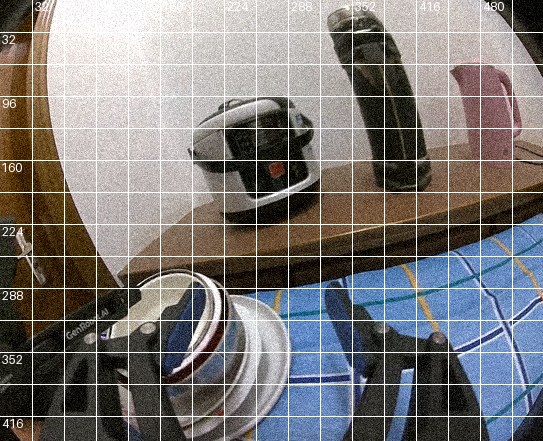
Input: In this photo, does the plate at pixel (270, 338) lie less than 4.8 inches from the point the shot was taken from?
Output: No
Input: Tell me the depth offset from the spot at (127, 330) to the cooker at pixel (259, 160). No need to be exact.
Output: About 6 inches
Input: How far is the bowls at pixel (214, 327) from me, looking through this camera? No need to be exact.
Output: About 5 inches
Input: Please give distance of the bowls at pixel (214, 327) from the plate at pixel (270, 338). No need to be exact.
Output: About 3 inches
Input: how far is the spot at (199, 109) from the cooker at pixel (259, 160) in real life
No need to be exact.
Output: About 18 inches
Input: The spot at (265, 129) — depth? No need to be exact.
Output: About 12 inches
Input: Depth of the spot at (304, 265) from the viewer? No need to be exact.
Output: About 11 inches
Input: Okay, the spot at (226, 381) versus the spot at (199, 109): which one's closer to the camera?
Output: The spot at (226, 381)
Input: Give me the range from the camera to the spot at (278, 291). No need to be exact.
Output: About 10 inches
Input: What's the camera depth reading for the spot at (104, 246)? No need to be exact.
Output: About 14 inches
